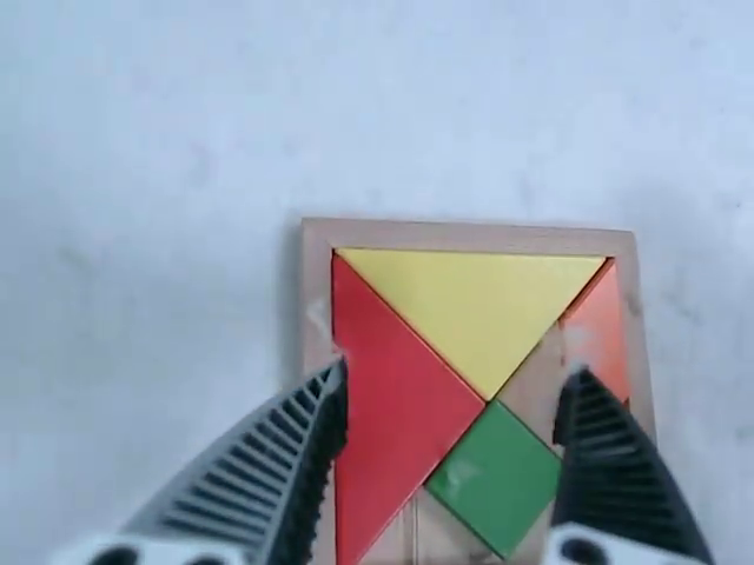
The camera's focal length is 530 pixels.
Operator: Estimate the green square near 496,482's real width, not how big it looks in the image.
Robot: 3.3 cm
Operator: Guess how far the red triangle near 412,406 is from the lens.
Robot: 15.9 cm
